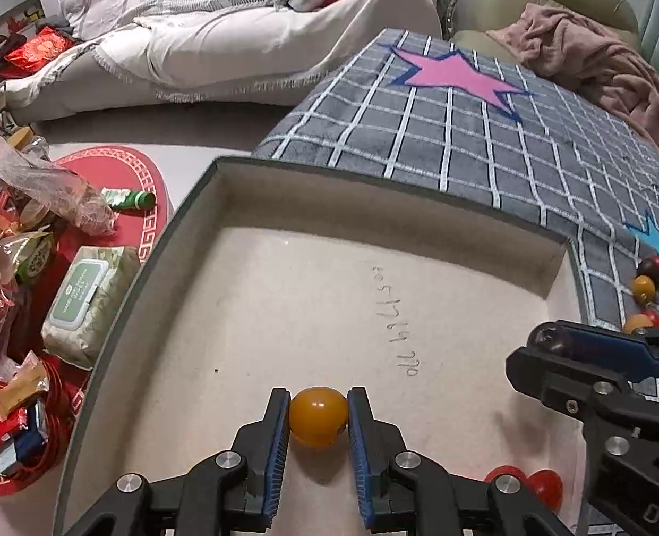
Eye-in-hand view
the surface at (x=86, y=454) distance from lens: 87 mm.
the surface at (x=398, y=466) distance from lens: 71 mm.
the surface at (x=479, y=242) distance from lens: 170 mm.
